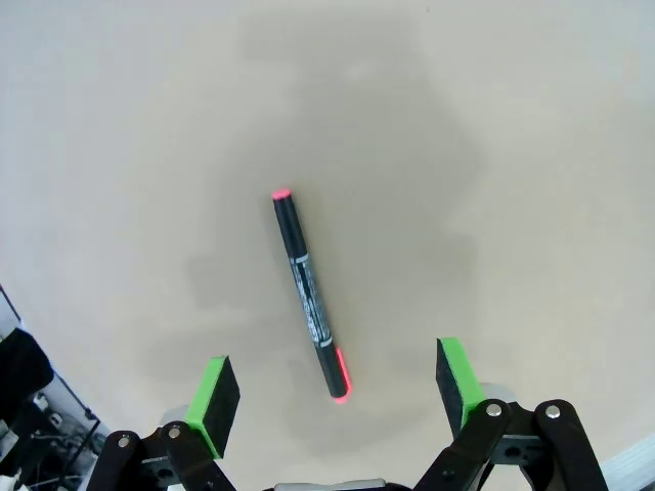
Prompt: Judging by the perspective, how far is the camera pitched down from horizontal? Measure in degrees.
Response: 67

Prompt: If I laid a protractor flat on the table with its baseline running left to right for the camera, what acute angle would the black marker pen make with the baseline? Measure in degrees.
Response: 76

